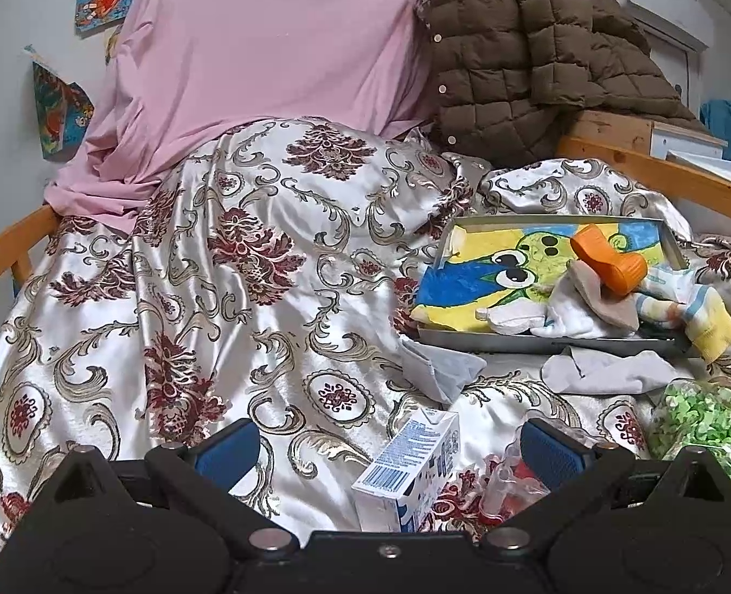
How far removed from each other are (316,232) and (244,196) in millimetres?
144

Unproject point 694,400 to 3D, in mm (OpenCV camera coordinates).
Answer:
(291, 86, 263)

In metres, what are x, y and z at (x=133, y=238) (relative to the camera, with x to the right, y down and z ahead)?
(-0.402, -0.106, 0.617)

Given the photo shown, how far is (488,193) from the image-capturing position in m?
0.827

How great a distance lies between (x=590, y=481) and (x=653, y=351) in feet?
1.269

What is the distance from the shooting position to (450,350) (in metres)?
0.470

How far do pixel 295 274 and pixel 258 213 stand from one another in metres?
0.125

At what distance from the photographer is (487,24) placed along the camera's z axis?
2.494 feet

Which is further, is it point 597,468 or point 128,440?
point 128,440

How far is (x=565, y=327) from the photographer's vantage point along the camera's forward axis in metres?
0.396

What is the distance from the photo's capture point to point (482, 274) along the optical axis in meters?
0.575

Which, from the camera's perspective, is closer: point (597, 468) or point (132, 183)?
point (597, 468)

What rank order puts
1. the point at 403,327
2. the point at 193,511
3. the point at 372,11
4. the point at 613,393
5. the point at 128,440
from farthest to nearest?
the point at 372,11
the point at 403,327
the point at 613,393
the point at 128,440
the point at 193,511

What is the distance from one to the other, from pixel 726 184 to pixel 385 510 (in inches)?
26.77

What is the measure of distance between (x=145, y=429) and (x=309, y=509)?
0.149 metres

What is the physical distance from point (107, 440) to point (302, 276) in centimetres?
39.1

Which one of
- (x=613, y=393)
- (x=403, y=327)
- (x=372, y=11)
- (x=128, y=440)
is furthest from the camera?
(x=372, y=11)

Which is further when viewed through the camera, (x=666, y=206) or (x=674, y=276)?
(x=666, y=206)

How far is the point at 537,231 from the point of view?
0.602 meters

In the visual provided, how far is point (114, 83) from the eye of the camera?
0.765m

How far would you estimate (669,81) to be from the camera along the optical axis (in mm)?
1431

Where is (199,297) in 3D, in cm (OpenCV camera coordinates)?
(-21.6, -0.2, 49.8)

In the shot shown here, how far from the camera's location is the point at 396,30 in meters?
1.023
